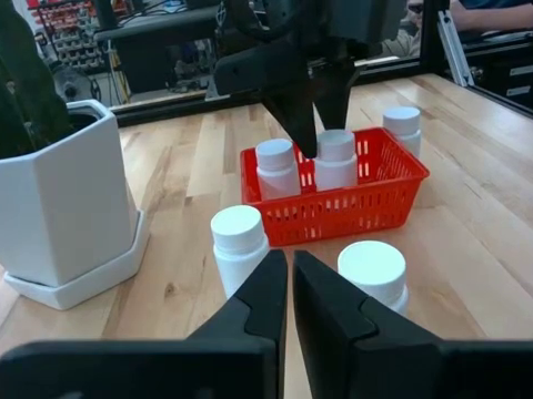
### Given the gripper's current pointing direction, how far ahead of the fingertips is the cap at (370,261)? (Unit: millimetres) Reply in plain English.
Only counting the approach direction, the cap at (370,261) is forward of the fingertip plane by 86 millimetres.

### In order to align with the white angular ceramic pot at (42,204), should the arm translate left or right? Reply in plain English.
With respect to the fingers, the white angular ceramic pot at (42,204) is located on the left.

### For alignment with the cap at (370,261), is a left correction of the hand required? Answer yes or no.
No.

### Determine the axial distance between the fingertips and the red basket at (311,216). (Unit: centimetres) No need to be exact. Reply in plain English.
For the fingertips to be even with the red basket at (311,216), the arm must advance 20 centimetres.

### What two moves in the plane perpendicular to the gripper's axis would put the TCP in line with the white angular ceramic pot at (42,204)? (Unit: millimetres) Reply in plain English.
The sideways and vertical offset from the gripper's axis to the white angular ceramic pot at (42,204) is 170 millimetres to the left and 36 millimetres down.

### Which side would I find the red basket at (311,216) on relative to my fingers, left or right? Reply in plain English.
To grasp the red basket at (311,216), the jaws have to slide right.

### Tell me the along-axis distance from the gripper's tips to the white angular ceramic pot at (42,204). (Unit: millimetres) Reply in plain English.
The forward offset of the white angular ceramic pot at (42,204) from the gripper's fingertips along the gripper's pointing direction is 153 millimetres.

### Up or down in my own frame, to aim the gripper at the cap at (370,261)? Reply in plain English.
In the gripper's own frame, pointing straight at the cap at (370,261) requires the gripper to move down.

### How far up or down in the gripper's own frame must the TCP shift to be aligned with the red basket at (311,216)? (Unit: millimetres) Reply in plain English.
In the gripper frame, the vertical correction needed to align with the red basket at (311,216) is 64 millimetres down.

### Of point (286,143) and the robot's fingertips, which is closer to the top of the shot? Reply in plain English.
Point (286,143) is nearer the top of the shot than the robot's fingertips.

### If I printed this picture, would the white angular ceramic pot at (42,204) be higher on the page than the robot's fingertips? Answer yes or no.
Yes.

